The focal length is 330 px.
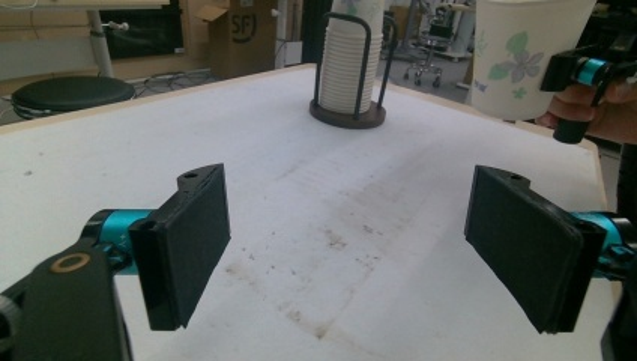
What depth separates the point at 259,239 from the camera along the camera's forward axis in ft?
0.76

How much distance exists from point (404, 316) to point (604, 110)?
10.69 inches

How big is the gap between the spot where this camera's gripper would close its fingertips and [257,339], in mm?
102

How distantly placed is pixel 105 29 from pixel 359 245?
8.768 feet

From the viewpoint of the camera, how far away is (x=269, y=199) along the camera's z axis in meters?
0.28

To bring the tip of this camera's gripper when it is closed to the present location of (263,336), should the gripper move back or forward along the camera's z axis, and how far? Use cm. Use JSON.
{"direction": "forward", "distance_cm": 5.8}

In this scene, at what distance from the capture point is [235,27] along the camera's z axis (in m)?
2.42

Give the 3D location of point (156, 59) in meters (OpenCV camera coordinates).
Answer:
(-1.278, -0.956, 2.560)

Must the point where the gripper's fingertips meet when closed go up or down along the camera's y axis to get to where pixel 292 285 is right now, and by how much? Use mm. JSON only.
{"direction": "down", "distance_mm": 57}

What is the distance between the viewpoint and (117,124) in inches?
14.31

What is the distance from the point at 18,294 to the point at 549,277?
0.350 feet

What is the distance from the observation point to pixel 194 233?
8.2 centimetres

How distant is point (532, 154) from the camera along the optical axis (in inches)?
16.71

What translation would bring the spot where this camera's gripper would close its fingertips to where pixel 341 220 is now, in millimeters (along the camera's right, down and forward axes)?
(9, 24, 148)

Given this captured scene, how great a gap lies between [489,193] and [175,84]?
271.6 centimetres

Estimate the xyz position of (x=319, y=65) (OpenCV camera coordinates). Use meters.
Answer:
(0.001, -0.151, 0.428)

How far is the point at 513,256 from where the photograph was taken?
0.273 ft

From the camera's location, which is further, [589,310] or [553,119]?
[553,119]

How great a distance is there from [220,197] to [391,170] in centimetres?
26.5

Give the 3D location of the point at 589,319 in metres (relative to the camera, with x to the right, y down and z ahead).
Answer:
(0.170, 0.087, 0.204)

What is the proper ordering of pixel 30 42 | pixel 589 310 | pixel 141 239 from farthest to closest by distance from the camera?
pixel 30 42, pixel 589 310, pixel 141 239

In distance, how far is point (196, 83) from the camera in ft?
8.33

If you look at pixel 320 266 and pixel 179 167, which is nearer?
pixel 320 266

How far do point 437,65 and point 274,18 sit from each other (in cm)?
219.7

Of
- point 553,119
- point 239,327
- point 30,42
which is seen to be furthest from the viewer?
point 30,42

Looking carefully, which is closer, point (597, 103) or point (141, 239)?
point (141, 239)

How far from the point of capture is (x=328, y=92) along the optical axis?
431 millimetres
